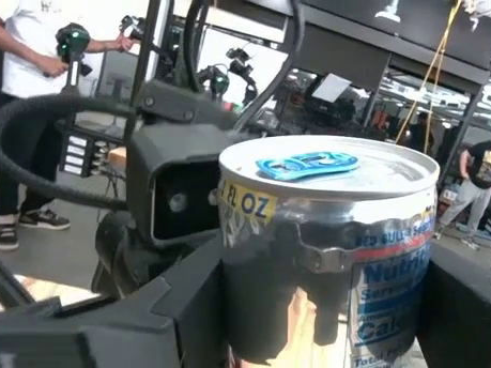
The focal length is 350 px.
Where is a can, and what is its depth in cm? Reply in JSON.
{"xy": [327, 233], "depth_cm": 6.6}
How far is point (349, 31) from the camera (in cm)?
358.4
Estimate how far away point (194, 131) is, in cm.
17.0
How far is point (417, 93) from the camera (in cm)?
395.4
